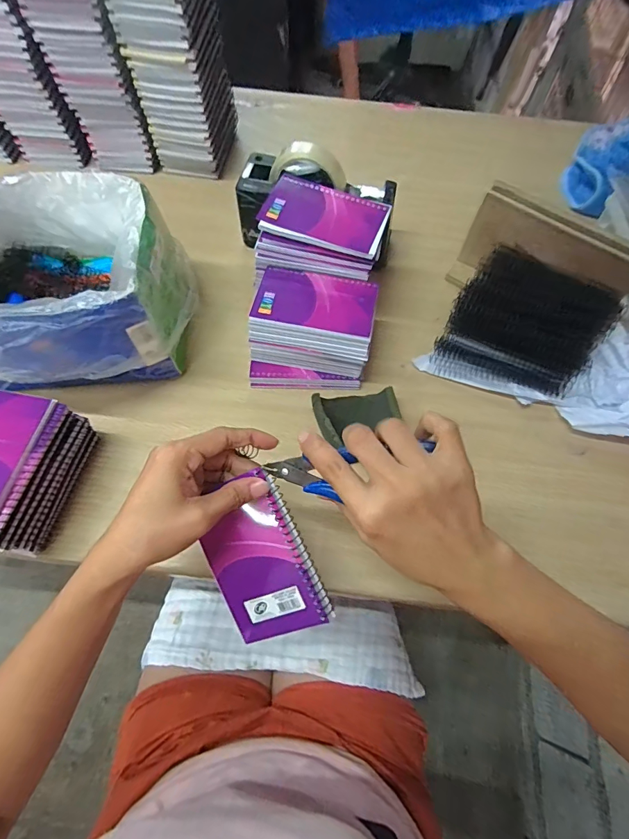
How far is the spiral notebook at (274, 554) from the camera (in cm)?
32.6
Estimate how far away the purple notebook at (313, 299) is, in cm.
44.9
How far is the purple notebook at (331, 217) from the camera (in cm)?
45.9
